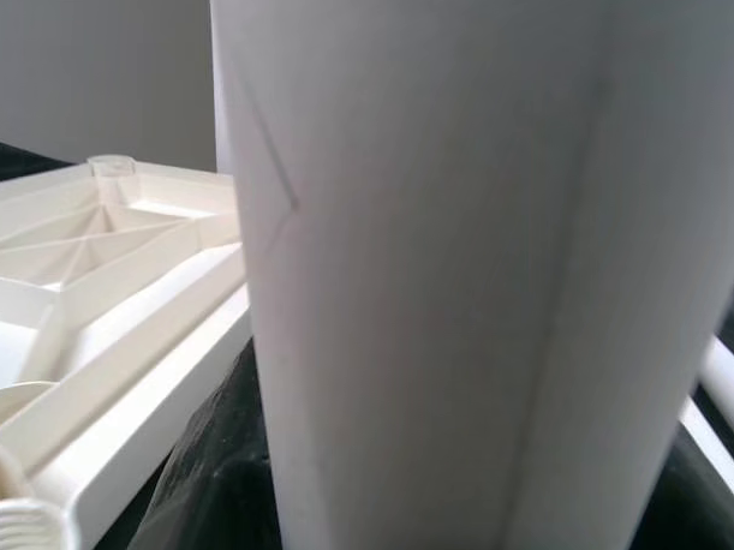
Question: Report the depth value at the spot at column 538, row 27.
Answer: About 3.7 centimetres.

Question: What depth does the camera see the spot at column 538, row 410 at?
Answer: Estimated at 5.2 centimetres.

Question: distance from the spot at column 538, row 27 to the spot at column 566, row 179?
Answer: 1.3 centimetres

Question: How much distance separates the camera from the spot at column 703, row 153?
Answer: 4.3 centimetres.

